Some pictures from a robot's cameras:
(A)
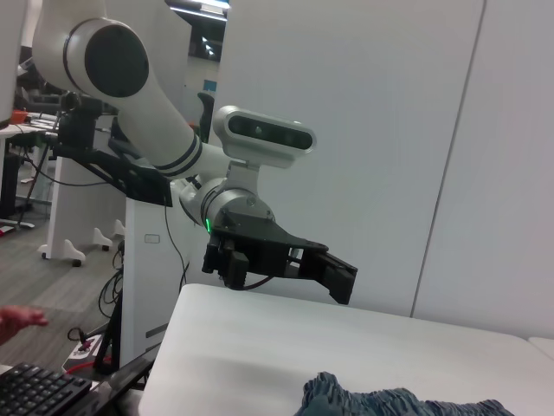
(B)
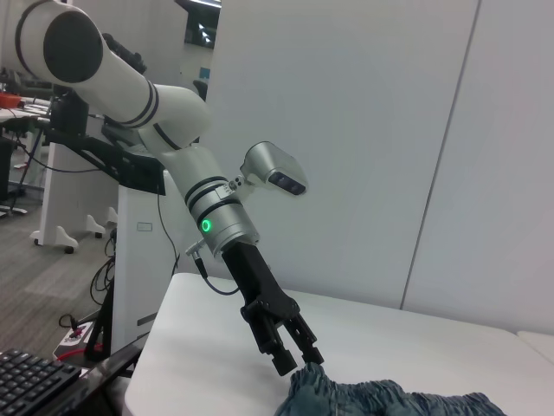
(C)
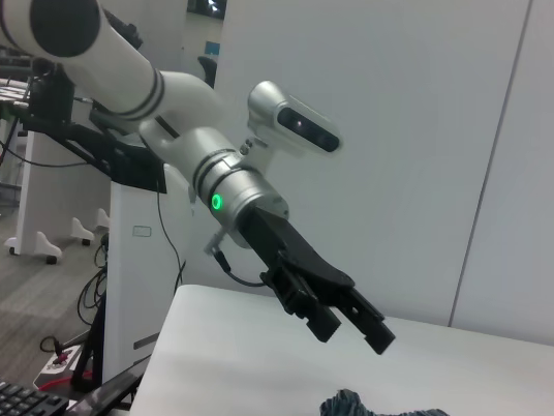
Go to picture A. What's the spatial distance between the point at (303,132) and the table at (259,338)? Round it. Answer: 0.3 metres
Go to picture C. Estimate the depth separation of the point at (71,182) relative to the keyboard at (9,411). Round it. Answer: 2.4 metres
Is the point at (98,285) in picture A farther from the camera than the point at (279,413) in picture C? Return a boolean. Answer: True
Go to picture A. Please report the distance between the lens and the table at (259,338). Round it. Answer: 0.7 metres
